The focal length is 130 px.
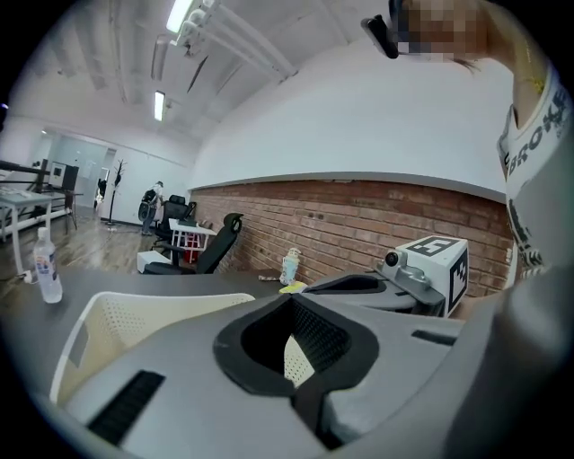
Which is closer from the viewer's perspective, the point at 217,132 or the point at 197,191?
the point at 217,132

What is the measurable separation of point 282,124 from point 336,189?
0.780 metres

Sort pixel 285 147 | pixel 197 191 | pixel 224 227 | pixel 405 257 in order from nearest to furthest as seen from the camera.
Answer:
pixel 405 257 → pixel 285 147 → pixel 224 227 → pixel 197 191

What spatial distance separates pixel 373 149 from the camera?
530mm

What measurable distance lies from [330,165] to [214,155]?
237.1 centimetres

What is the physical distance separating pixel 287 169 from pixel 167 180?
450.4 centimetres

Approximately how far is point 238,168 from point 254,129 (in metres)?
0.487

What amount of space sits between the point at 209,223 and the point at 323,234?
1.837 metres

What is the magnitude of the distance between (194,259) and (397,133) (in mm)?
3015

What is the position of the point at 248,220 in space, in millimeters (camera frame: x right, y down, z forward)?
(-383, -89, 1319)

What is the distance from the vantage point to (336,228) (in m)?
0.752

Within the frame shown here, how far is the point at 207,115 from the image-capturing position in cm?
238.7

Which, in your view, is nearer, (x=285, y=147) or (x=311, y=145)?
(x=311, y=145)

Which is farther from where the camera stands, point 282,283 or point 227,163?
point 227,163

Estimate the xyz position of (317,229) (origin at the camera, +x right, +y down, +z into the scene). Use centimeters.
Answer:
(18.9, 0.0, 83.0)

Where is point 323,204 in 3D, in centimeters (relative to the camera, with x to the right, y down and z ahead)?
(22.9, -15.7, 82.2)

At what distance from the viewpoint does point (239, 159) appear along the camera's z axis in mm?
1386

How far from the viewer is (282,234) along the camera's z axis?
1.005 meters

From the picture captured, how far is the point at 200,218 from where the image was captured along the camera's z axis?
8.089 feet

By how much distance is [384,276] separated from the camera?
0.500 ft

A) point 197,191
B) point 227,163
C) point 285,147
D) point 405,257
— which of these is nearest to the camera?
point 405,257

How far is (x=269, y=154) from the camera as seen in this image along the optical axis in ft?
3.362

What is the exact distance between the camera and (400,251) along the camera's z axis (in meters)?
0.150
